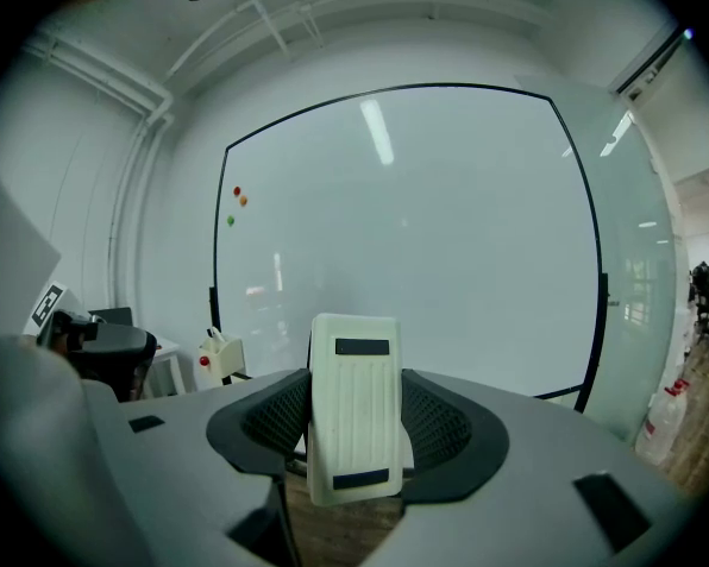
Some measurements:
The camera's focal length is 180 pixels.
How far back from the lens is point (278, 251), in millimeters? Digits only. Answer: 478
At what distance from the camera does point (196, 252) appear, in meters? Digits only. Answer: 0.602
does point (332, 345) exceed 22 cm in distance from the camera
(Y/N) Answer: N
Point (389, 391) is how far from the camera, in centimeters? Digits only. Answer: 9.1
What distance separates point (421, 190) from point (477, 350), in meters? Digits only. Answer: 0.386
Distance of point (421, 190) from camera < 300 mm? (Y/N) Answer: N
